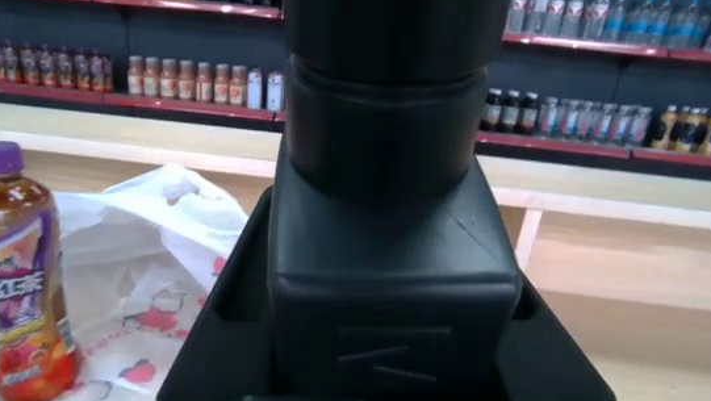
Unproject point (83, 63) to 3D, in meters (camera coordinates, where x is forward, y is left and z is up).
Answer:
(1.749, 1.125, 0.566)

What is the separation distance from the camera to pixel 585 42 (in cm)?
190.6

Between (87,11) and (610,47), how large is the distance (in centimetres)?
225.9

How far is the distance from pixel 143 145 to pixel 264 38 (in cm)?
166.2

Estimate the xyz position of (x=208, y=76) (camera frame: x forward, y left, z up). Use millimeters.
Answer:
(1893, 647, 542)

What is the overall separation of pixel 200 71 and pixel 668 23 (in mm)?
2012

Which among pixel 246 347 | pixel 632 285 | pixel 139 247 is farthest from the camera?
pixel 632 285

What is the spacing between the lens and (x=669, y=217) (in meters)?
0.487

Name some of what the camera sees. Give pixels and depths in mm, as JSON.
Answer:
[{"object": "bag", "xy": [160, 300], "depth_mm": 517}]

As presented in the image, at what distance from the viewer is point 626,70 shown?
198.8 cm

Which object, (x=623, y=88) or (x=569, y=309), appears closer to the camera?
(x=569, y=309)

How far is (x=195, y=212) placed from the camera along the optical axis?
0.421 m

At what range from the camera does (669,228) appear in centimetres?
59.4

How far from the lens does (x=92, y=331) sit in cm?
44.6

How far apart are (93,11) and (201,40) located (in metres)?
0.473

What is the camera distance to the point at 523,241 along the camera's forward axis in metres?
0.516

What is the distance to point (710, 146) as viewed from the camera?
5.940 feet

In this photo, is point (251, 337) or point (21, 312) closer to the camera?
point (251, 337)
